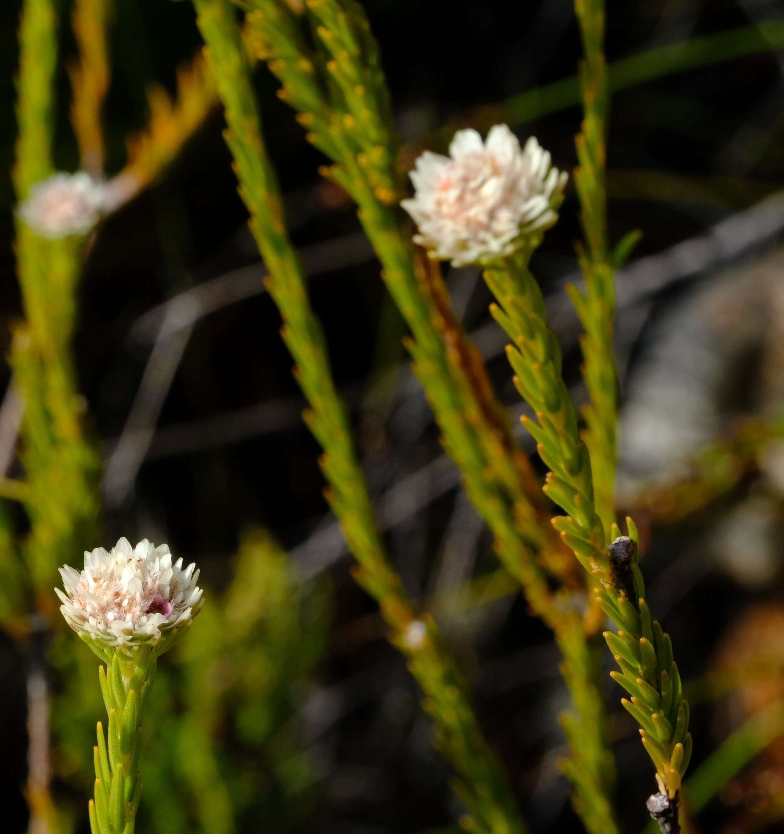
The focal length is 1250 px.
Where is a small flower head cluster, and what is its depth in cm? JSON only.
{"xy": [482, 196], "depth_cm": 11.8}
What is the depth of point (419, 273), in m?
0.141
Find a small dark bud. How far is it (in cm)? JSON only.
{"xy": [622, 565], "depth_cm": 10.5}
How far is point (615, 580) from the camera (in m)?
0.106
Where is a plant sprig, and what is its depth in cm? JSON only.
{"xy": [589, 530], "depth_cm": 11.1}
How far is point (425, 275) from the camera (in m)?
0.141
